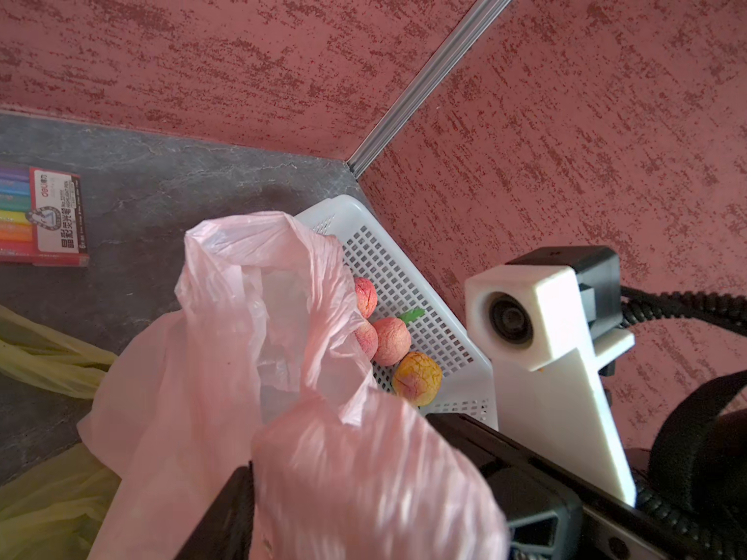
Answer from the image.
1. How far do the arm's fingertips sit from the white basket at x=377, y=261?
41.1 cm
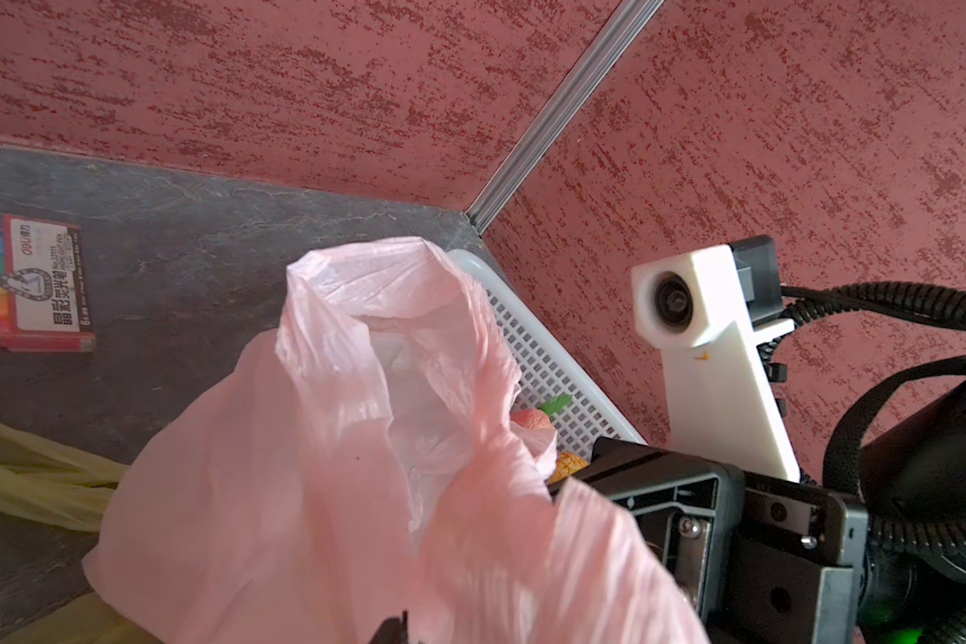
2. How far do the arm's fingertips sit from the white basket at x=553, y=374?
42.9 cm
